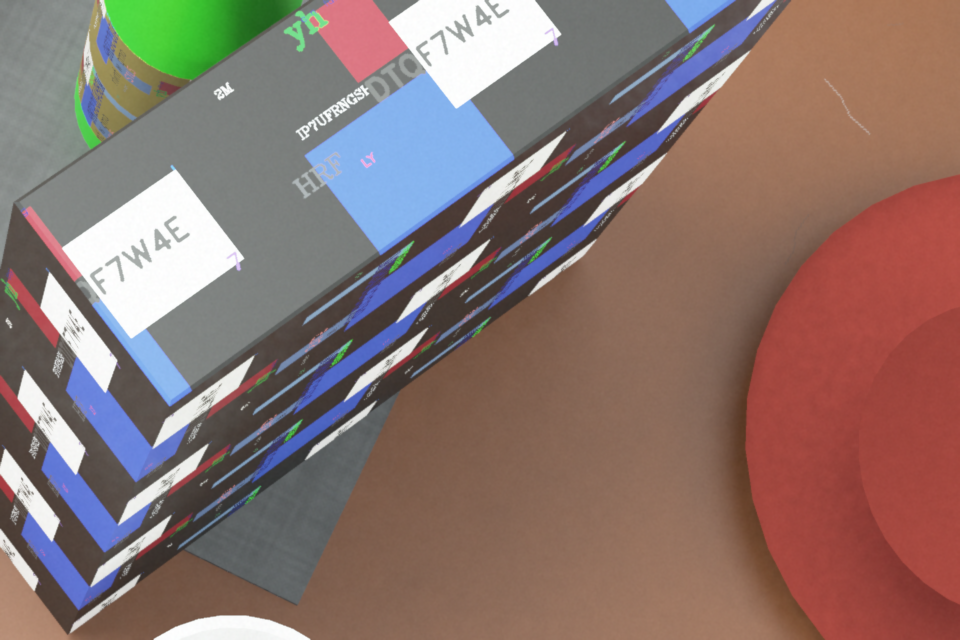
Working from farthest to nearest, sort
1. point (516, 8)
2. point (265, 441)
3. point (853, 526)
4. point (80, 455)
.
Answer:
point (853, 526) → point (265, 441) → point (80, 455) → point (516, 8)

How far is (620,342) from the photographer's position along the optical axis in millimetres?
993

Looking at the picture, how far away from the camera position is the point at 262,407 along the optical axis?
776mm

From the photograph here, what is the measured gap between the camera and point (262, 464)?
0.890 meters

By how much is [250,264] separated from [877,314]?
36.6cm

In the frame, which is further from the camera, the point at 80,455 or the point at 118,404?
the point at 80,455

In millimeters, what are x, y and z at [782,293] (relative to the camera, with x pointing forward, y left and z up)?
(1007, -92, 8)

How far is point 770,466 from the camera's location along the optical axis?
977 millimetres

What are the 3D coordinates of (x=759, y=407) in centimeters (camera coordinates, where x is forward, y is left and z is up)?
(98.1, -8.2, -2.6)

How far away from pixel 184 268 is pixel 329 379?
0.152 m

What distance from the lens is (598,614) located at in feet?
3.184

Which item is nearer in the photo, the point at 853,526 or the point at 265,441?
the point at 265,441

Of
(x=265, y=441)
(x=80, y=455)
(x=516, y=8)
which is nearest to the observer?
(x=516, y=8)

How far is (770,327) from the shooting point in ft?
3.239

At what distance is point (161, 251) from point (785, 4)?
0.605 feet

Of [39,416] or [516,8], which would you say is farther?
[39,416]

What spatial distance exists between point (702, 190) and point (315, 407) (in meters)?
0.200

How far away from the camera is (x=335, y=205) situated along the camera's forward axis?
0.682m

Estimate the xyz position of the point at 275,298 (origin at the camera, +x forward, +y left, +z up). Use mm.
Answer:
(674, 41, 4)

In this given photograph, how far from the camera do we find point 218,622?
2.754 ft

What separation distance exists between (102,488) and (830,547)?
282 mm

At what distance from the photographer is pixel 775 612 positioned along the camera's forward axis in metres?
0.981

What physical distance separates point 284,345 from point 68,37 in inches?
11.91
